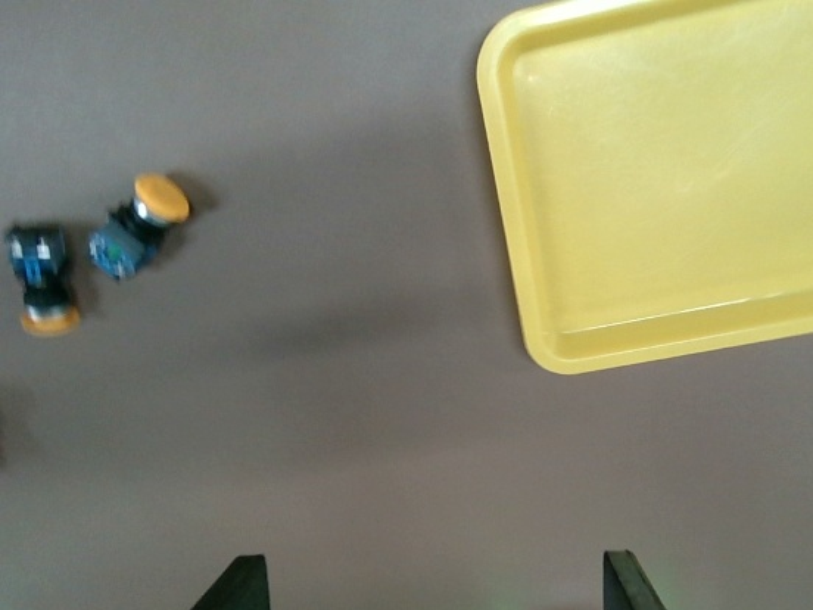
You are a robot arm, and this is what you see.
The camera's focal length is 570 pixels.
Per the end effector's camera, does it need to go up or down to point at the yellow tray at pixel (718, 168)?
Up
How far forward is the yellow tray, measured from the fingertips along where the gripper points? No need to be exact.
0.27 m
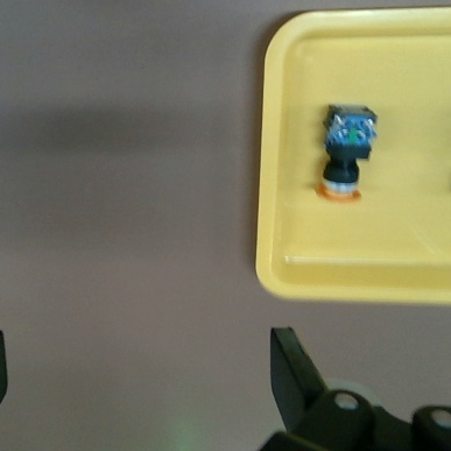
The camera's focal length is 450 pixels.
Per the end effector's camera, does it need to go up or down to point at the yellow tray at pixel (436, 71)?
Up
How far forward is the yellow tray, measured from the fingertips along where the gripper points? No need to be exact.
0.21 m
